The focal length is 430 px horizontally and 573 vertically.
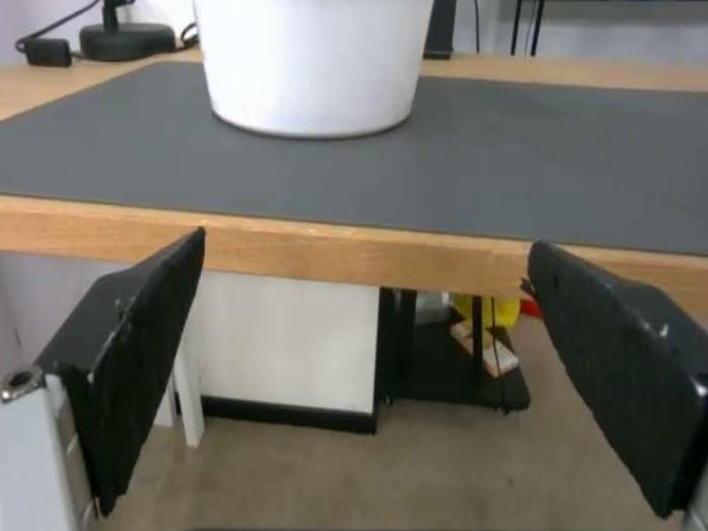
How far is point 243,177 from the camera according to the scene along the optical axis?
0.286 metres

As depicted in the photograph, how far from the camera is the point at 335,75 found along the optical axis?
326 mm

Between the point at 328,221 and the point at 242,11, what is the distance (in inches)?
5.83

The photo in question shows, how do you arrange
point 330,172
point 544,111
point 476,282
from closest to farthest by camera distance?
1. point 476,282
2. point 330,172
3. point 544,111

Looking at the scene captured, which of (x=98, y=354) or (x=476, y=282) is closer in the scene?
(x=98, y=354)

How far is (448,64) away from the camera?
2.253 ft

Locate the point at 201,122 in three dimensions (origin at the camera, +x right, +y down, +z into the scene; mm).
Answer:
(-138, -98, 377)

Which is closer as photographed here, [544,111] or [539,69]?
[544,111]

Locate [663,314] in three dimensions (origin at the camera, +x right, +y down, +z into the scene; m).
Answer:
(0.065, 0.008, 0.091)

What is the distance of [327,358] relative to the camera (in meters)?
1.133

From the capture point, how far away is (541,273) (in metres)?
0.122

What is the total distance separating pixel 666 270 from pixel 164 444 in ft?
3.893

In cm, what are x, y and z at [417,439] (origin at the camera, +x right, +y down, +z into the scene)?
(17.3, 35.8, 118.4)

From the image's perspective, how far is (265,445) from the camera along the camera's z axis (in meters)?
1.146

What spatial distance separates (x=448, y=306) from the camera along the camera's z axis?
58.39 inches

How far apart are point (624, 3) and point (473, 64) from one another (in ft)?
9.068

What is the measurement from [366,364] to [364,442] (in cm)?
16.8

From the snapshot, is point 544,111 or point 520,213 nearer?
point 520,213

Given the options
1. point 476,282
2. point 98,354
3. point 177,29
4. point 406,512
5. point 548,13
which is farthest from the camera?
point 548,13

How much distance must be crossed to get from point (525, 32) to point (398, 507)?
255.5 cm

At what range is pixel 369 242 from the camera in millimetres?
239

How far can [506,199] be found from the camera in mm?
283

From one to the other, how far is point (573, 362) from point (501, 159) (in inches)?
9.80
